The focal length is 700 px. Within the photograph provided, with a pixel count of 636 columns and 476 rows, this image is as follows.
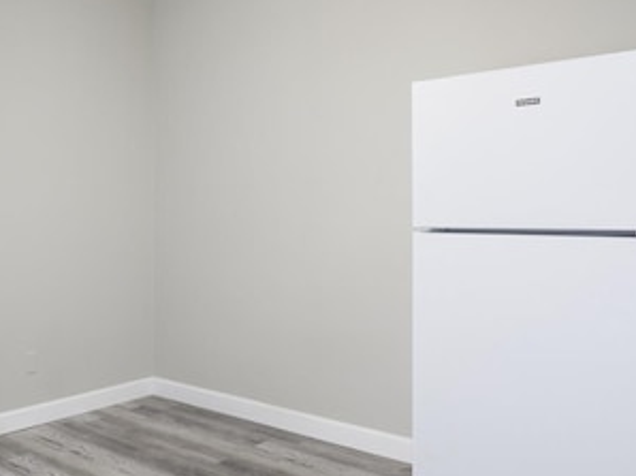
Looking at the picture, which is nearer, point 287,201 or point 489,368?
point 489,368

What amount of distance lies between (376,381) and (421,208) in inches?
49.0

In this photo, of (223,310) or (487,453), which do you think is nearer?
(487,453)

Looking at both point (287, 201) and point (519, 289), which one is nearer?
point (519, 289)

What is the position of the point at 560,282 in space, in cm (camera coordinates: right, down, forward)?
(63, 12, 203)

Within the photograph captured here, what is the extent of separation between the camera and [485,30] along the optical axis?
2.97m

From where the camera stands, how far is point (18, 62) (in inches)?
132

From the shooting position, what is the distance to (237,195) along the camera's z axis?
3732mm

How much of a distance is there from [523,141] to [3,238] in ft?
8.12

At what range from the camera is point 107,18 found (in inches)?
151

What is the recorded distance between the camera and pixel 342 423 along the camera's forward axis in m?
3.37

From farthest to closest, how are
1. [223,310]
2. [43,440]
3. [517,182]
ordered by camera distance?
[223,310]
[43,440]
[517,182]

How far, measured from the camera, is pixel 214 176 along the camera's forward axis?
383 cm

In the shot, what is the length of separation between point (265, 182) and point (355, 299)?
78cm

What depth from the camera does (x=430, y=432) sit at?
88.7 inches

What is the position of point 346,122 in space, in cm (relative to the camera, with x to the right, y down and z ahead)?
(12, -54, 333)

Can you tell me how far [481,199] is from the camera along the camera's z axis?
2142 millimetres

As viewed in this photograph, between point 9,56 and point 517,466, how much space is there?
9.40 feet

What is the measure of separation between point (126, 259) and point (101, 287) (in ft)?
0.78

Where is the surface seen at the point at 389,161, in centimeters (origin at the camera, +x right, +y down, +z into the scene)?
(30, -34, 319)

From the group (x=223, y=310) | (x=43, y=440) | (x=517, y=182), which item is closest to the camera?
(x=517, y=182)

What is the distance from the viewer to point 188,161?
12.9 ft

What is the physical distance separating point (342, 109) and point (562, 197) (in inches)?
59.3
